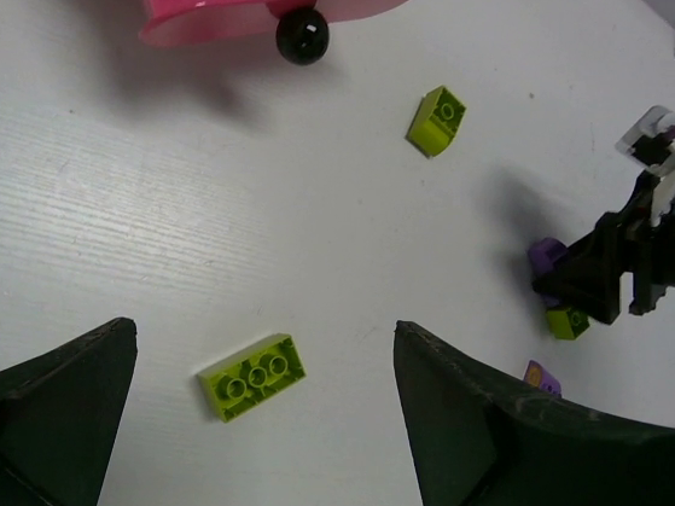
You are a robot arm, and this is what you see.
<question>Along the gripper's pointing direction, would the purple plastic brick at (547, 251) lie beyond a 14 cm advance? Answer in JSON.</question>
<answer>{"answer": true}</answer>
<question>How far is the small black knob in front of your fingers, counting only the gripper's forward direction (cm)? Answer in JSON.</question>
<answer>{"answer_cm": 18.5}</answer>
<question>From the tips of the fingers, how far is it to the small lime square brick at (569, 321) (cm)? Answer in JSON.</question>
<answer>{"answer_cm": 42.0}</answer>
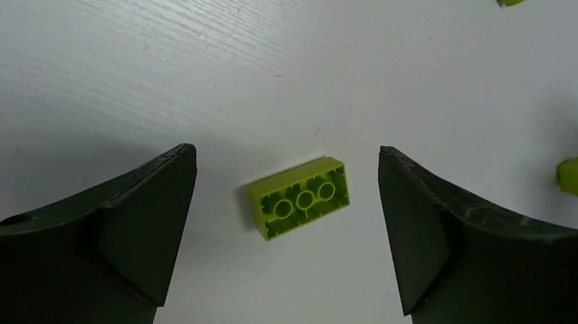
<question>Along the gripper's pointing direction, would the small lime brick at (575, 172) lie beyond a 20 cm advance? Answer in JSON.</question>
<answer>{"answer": false}</answer>
